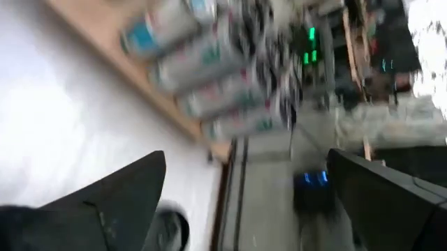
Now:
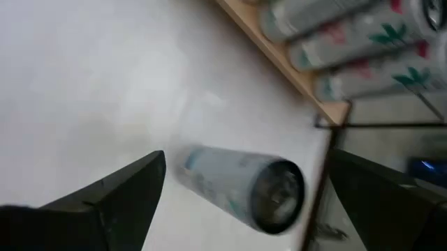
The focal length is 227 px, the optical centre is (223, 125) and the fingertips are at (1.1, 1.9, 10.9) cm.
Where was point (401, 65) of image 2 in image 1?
[258, 115]
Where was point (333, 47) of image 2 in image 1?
[210, 102]
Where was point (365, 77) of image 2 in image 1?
[237, 123]
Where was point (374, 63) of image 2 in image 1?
[241, 113]
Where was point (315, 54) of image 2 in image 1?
[198, 107]
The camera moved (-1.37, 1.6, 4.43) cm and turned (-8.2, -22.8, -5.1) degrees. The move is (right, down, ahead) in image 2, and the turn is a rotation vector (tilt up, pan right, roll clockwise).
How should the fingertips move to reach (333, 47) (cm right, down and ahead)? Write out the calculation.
Match in image 1: (210, 102)
Lens distortion: small
Corrected for the turn = (210, 102) rotated by (8.2, 22.8, 5.1) degrees = (308, 69)
Shift in x = 308 - 333 = -25 px
Pixels from centre = 308 - 223 = 85 px
Depth = (focal length · move right - pixels from centre · move ahead) / shift = (227 · (-1.37) - 85 · 4.43) / (-25) = (-310.99 - 376.55) / (-25) = -687.54 / (-25) = 27.5 cm
Right of the camera ≈ 13.5 cm
Down from the camera ≈ -9.6 cm
Offset = (right, down, depth) - fingertips = (13.5, -9.6, 27.5) - (1.1, 1.9, 10.9) = (12.4, -11.5, 16.6) cm
If I closed now, would that point be between the fingertips? no
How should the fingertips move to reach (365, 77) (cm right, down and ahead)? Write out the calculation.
Match in image 1: (237, 123)
Lens distortion: small, but the shift is too small to rely on once the turn is undone
Estimated depth ≈ 27.9 cm
Right of the camera ≈ 17.7 cm
Down from the camera ≈ -5.9 cm
Offset = (right, down, depth) - fingertips = (17.7, -5.9, 27.9) - (1.1, 1.9, 10.9) = (16.6, -7.8, 17.0) cm
If I closed now, would that point be between the fingertips? no
